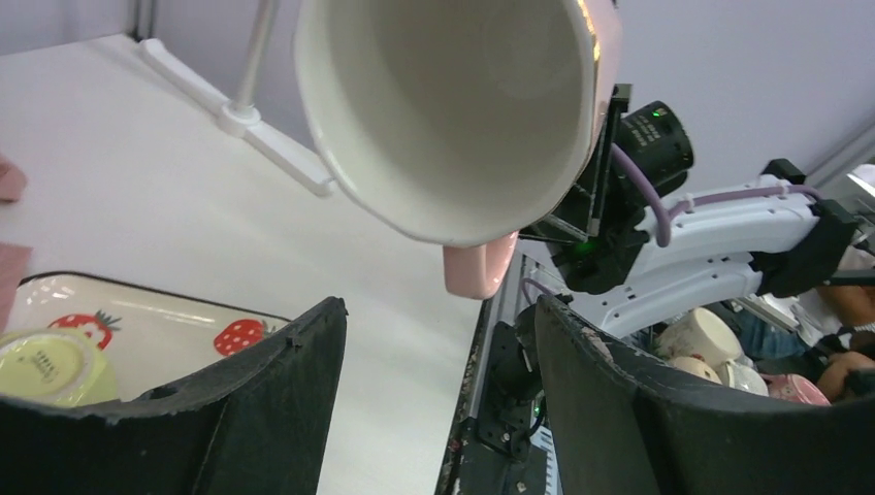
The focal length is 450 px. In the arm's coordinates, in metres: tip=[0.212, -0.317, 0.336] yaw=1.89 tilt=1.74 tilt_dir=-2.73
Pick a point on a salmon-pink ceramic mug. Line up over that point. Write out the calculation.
Salmon-pink ceramic mug: pixel (457, 88)
Spot straight below the gripper: (438, 304)
Gap right in the picture ≈ -0.018 m (measured parallel to the ground, though from here the point appears right of the landing spot)
Gap up in the picture ≈ 0.053 m
Picture right, in the arm's axes = (cos(yaw), sin(yaw)) = (cos(1.89), sin(1.89)) = (-0.314, 0.949)
Picture up, in the arm's axes = (-sin(yaw), cos(yaw)) = (-0.949, -0.314)
Move = gap right × picture right + gap up × picture up = -0.018 × (-0.314, 0.949) + 0.053 × (-0.949, -0.314) = (-0.045, -0.034) m
Target = tip + move = (0.212, -0.317) + (-0.045, -0.034) = (0.167, -0.351) m
Distance to move = √((-0.045)² + (-0.034)²) = 0.056 m
Lined up before the move (within 0.02 m)? 0.056 ≥ 0.02, so no
